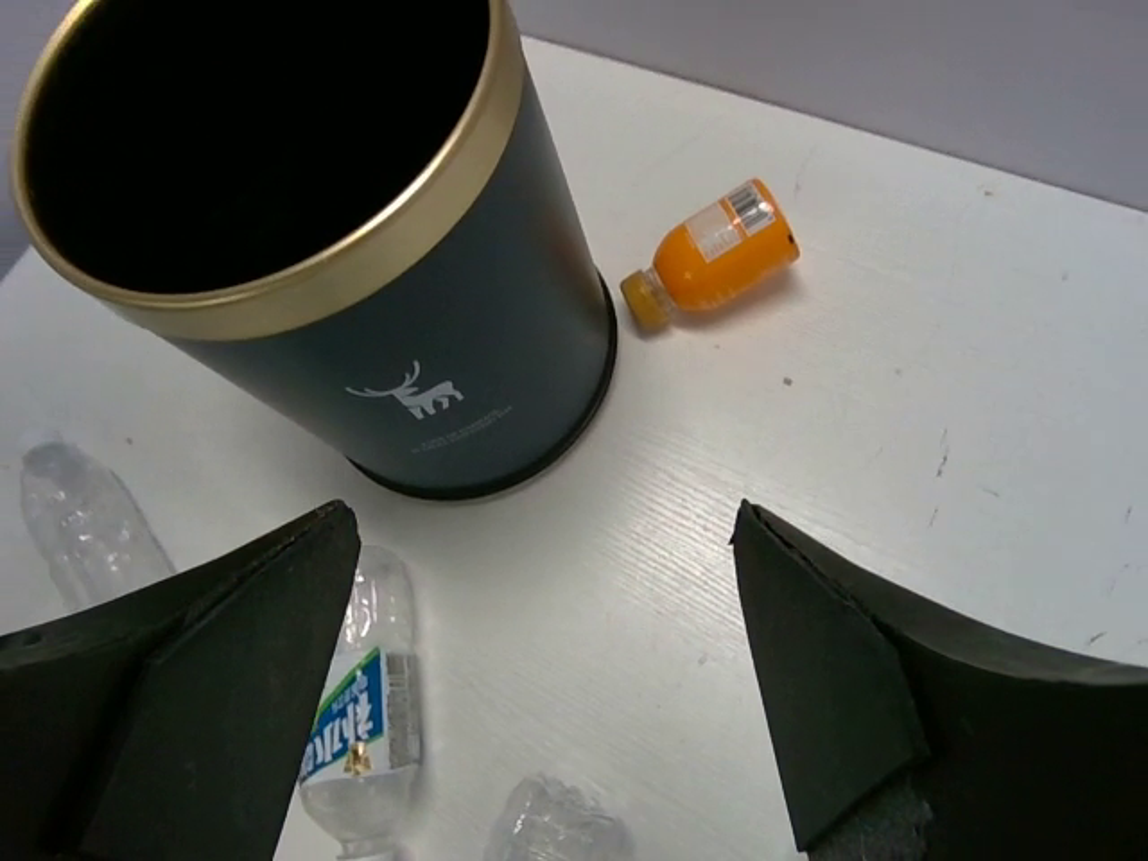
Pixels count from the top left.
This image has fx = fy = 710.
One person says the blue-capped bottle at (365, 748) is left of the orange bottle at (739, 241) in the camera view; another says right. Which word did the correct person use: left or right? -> left
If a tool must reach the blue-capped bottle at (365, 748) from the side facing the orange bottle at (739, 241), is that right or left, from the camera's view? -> right
